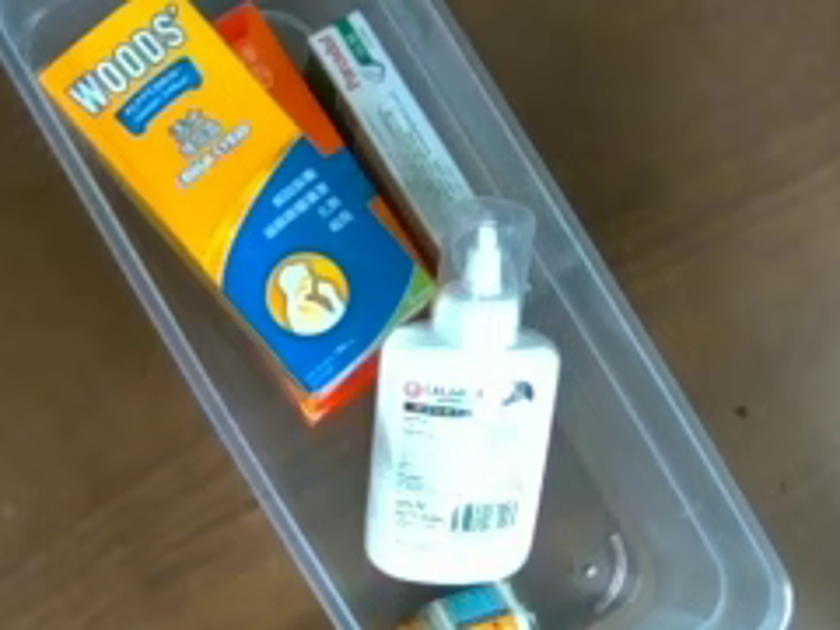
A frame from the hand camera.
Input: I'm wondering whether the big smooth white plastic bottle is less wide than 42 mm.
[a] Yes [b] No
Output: b
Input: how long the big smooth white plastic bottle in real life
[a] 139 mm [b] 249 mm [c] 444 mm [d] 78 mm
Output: a
